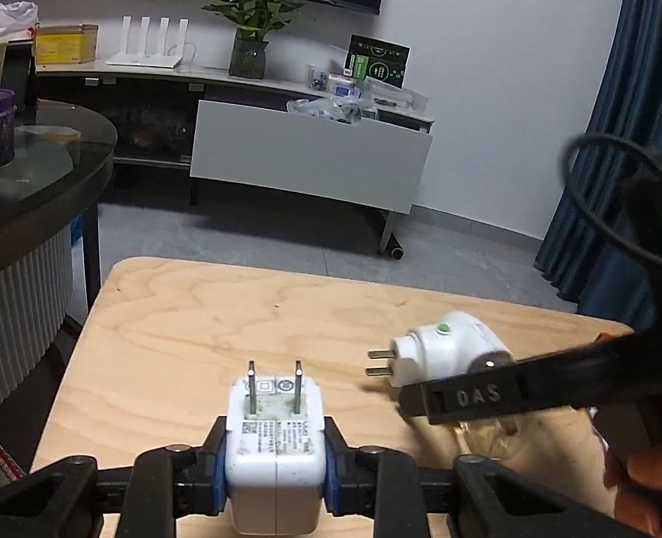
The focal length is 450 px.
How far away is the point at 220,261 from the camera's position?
3.690 feet

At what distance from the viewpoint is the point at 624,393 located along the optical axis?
13.3cm

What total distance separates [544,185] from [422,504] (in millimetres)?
1879

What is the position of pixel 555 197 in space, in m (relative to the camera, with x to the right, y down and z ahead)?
(0.944, -0.320, 1.726)

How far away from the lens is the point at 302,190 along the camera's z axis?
1.17 meters

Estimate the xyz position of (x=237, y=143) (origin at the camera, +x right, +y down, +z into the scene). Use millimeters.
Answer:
(-224, -316, 1089)

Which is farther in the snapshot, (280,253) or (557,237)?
(557,237)

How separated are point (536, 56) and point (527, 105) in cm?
20.0

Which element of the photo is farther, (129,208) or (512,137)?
(512,137)

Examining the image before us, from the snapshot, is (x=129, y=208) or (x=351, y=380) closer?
(x=351, y=380)

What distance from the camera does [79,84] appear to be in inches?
41.41

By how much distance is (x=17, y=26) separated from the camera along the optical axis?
38.56 inches

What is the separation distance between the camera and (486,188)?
1.70 meters

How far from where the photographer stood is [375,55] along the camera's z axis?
1356mm

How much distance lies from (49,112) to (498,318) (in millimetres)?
596

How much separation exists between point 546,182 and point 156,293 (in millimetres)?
1760

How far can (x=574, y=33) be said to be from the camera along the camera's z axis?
1386 millimetres
